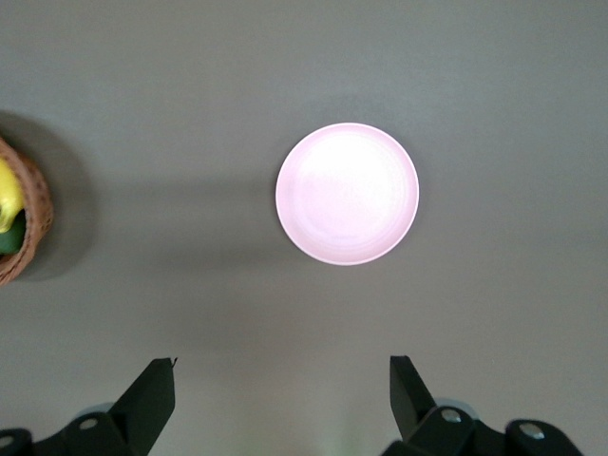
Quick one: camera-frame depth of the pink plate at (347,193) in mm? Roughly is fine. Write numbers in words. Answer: Five hundred twenty-four millimetres
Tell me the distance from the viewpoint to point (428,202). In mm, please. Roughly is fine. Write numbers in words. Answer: Five hundred thirty-five millimetres
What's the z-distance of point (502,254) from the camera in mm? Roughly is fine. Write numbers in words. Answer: Five hundred fifty-two millimetres
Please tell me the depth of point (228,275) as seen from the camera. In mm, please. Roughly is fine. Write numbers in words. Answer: Five hundred sixty-five millimetres
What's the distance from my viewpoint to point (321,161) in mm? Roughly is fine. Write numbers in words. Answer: Five hundred fourteen millimetres
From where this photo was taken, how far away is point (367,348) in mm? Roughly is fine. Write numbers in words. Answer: Five hundred ninety-one millimetres
